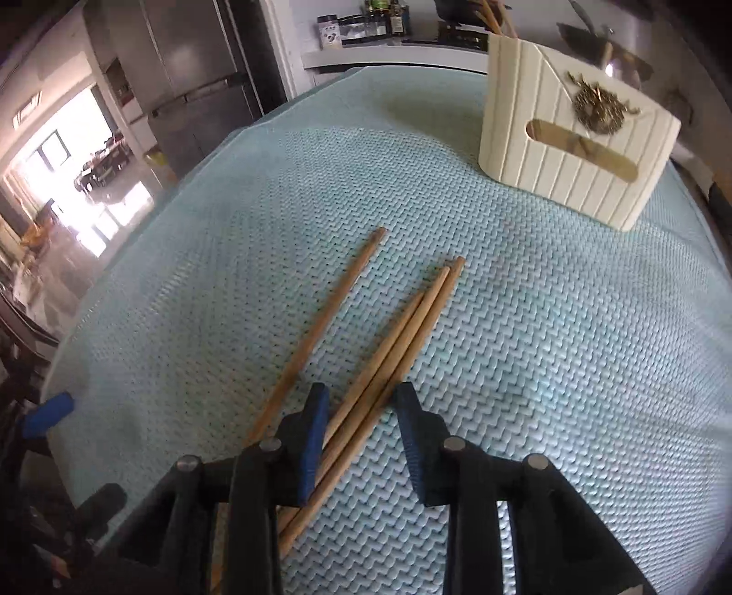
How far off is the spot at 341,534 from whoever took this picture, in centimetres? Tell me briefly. The distance from the camera to the spot at 341,534 is 9.1 centimetres.
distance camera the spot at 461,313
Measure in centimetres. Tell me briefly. Measured from the camera, the spot at 461,313 is 13.7 centimetres away.
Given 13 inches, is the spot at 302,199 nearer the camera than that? Yes
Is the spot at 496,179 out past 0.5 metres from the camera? No
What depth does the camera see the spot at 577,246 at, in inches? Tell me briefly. Measured from the camera, the spot at 577,246 is 5.8 inches away.
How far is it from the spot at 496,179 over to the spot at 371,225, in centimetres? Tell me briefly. The estimated distance from the spot at 371,225 to the spot at 496,179 is 11.2 centimetres.
